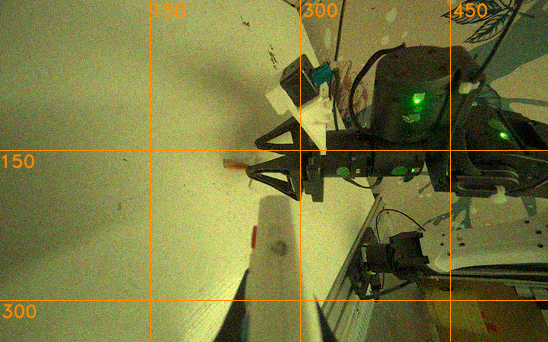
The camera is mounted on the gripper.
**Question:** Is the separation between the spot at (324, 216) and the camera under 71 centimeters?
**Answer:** yes

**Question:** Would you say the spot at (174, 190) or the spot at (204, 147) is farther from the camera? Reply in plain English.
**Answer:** Given the spot at (174, 190) and the spot at (204, 147), the farther one from the lens is the spot at (204, 147).

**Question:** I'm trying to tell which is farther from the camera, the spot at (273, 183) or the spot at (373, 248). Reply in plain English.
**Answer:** Seen from the camera, of the spot at (273, 183) and the spot at (373, 248) the further one is the spot at (373, 248).

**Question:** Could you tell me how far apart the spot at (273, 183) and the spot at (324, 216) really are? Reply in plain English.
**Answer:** The distance from the spot at (273, 183) to the spot at (324, 216) is 23.3 centimeters.

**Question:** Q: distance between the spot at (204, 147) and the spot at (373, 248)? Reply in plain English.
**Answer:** The distance separating the spot at (204, 147) and the spot at (373, 248) is roughly 45.9 centimeters.

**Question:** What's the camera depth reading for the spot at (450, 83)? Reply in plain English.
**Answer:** From the lens, the spot at (450, 83) is about 14.5 centimeters away.

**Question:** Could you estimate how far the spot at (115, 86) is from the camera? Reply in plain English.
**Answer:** In camera coordinates, the spot at (115, 86) has a depth of 22.0 centimeters.

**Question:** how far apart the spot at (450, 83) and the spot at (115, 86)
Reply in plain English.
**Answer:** A straight line from the spot at (450, 83) to the spot at (115, 86) would be 32.6 centimeters long.

